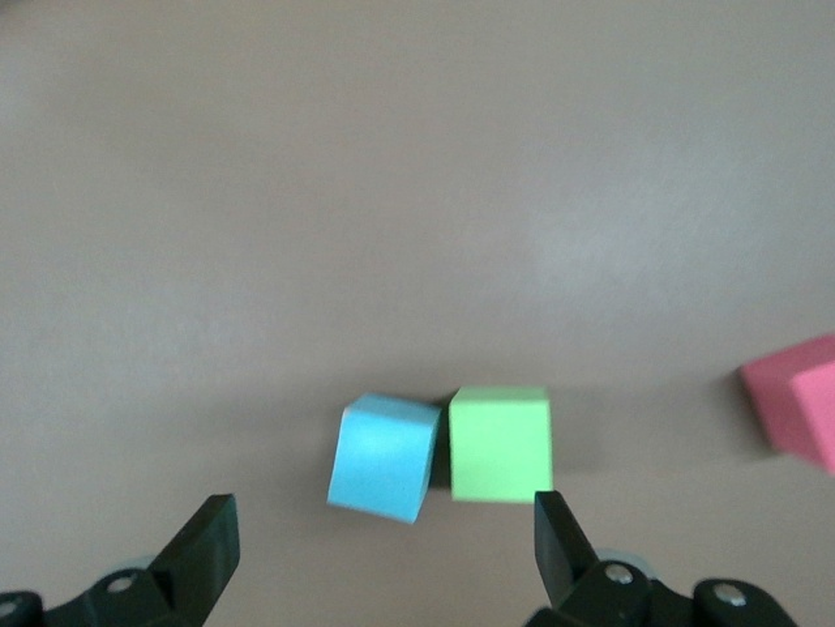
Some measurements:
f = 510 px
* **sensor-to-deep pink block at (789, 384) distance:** 28.8 cm
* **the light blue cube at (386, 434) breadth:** 6.1 cm
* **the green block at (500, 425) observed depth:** 30.4 cm
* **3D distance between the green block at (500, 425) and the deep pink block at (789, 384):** 16.8 cm
